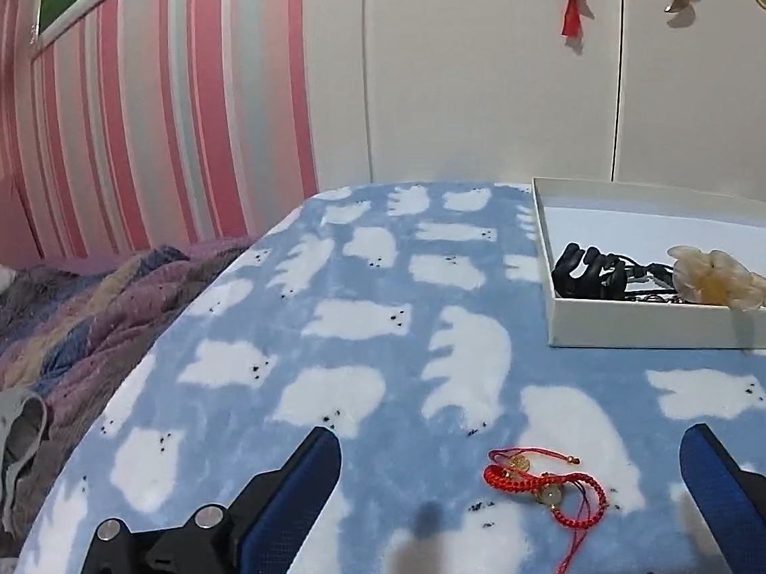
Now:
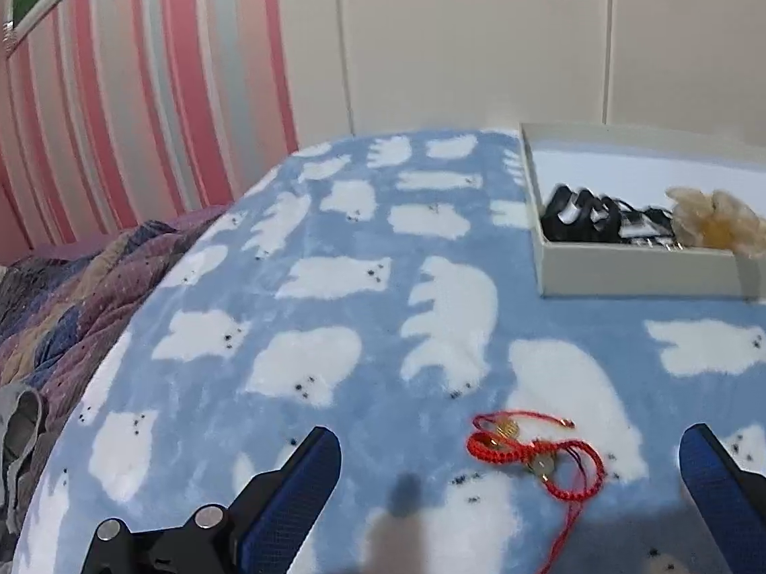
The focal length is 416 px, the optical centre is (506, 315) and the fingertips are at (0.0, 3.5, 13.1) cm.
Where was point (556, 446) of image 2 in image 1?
[563, 478]
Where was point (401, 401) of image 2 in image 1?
[422, 437]
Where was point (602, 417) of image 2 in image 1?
[605, 455]
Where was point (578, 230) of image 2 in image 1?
[586, 286]
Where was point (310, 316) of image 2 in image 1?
[335, 354]
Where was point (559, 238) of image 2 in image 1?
[569, 293]
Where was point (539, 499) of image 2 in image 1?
[547, 525]
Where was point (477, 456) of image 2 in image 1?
[493, 485]
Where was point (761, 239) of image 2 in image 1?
[755, 294]
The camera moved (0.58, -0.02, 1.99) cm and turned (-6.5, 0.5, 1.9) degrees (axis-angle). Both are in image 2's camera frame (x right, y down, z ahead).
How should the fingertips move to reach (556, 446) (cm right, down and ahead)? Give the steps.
Same point in image 1: (563, 478)
Lens distortion: too large to triangulate
Depth by eye ≈ 14.5 cm
Right of the camera ≈ 1.8 cm
Down from the camera ≈ 4.8 cm
From the fingertips = (right, down, depth) − fingertips = (1.8, 4.8, 14.5) − (0.0, 3.5, 13.1) = (1.8, 1.3, 1.4) cm
Would the fingertips close on that exact spot? maybe
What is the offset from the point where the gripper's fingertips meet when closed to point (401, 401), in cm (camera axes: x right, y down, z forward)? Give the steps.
Same point in image 1: (422, 437)
Lens distortion: small
With the camera's turn undone = (422, 437) rotated by (6.5, -0.5, -1.9) degrees = (424, 390)
Disparity in x = 424 − 401 = 23 px
Pixels from centre = 424 − 506 = -82 px
Depth = (focal length × move right − pixels from centre × move ahead) ÷ disparity = (416 × 0.58 − (-82) × 1.99) ÷ 23 = (241.28 − (-163.18)) ÷ 23 = 404.46 ÷ 23 = 17.6 cm
Right of the camera ≈ -4.7 cm
Down from the camera ≈ 3.8 cm
From the fingertips = (right, down, depth) − fingertips = (-4.7, 3.8, 17.6) − (0.0, 3.5, 13.1) = (-4.7, 0.3, 4.5) cm
Would the fingertips close on that exact spot? no
